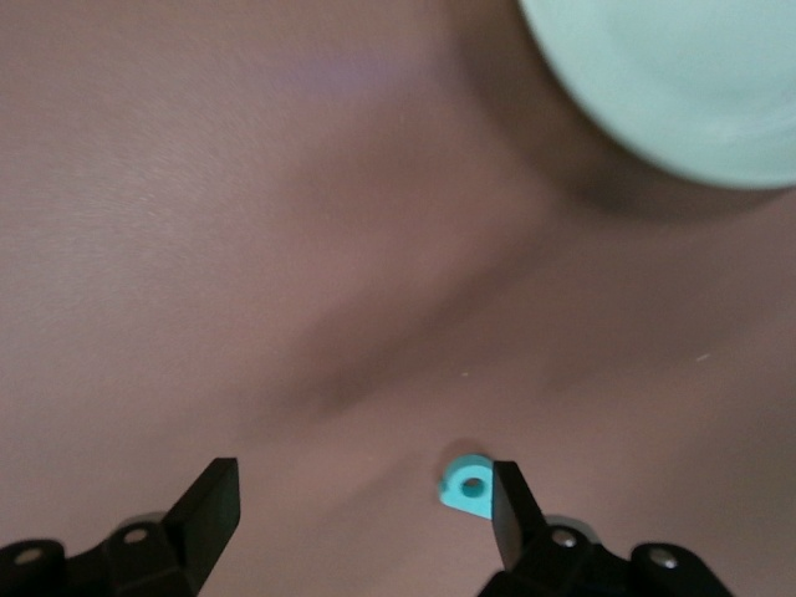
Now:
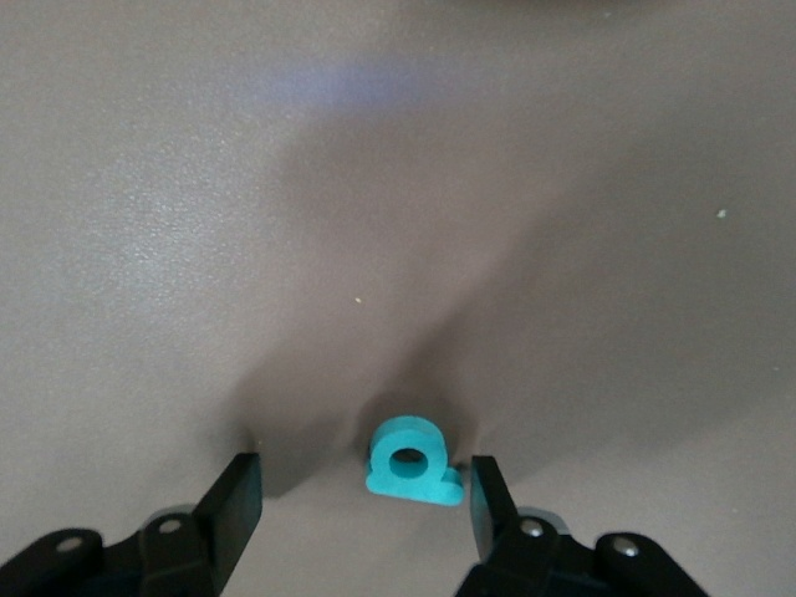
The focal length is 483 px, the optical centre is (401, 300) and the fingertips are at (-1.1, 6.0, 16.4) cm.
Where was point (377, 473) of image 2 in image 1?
[451, 492]
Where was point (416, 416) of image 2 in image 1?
[480, 455]
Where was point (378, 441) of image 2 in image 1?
[456, 470]
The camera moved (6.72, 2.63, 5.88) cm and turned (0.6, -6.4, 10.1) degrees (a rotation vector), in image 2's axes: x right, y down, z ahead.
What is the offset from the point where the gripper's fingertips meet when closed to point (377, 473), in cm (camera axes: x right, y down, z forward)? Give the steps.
Same point in image 1: (451, 492)
Lens distortion: small
Without the rotation = (451, 492) rotated by (-0.6, 6.4, -10.1) degrees = (541, 485)
Parallax in x = 541 - 377 = 164 px
Pixels from centre = 541 - 401 = 140 px
Depth = (focal length × move right - pixels from centre × move ahead) / parallax = (483 × 6.72 - 140 × 5.88) / 164 = (3245.76 - 823.2) / 164 = 2422.56 / 164 = 14.8 cm
Right of the camera = (x - centre x) × depth / focal length = (377 - 401) × 14.8 / 483 = -0.7 cm
Down from the camera = (y - centre y) × depth / focal length = (473 - 300) × 14.8 / 483 = 5.3 cm
From the fingertips = (right, down, depth) - fingertips = (-0.7, 5.3, 14.8) - (-1.1, 6.0, 16.4) = (0.4, -0.7, -1.6) cm
Between the fingers? yes
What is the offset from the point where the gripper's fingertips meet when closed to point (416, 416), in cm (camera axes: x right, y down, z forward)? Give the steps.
Same point in image 1: (480, 455)
Lens distortion: small
Without the rotation = (480, 455) rotated by (-0.6, 6.4, -10.1) degrees = (564, 443)
Parallax in x = 564 - 416 = 148 px
Pixels from centre = 564 - 401 = 163 px
Depth = (focal length × move right - pixels from centre × move ahead) / parallax = (483 × 6.72 - 163 × 5.88) / 148 = (3245.76 - 958.44) / 148 = 2287.32 / 148 = 15.5 cm
Right of the camera = (x - centre x) × depth / focal length = (416 - 401) × 15.5 / 483 = 0.5 cm
Down from the camera = (y - centre y) × depth / focal length = (416 - 300) × 15.5 / 483 = 3.7 cm
From the fingertips = (right, down, depth) - fingertips = (0.5, 3.7, 15.5) - (-1.1, 6.0, 16.4) = (1.6, -2.3, -0.9) cm
Between the fingers? no
